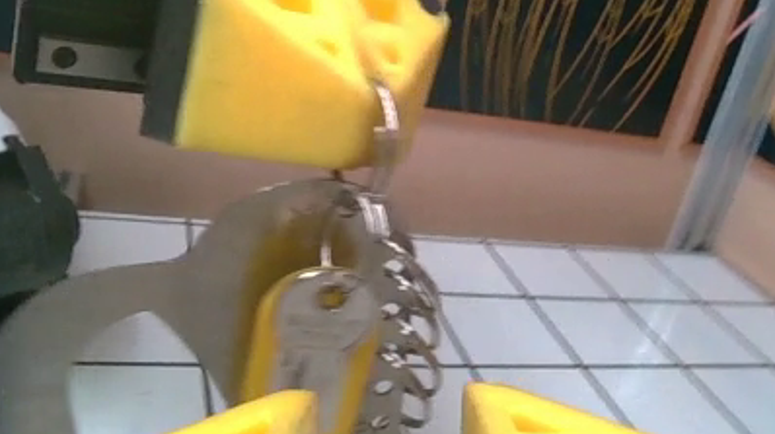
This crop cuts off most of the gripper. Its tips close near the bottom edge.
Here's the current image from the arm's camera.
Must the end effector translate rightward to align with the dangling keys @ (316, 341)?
No.
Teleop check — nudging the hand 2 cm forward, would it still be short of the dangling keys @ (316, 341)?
Yes.
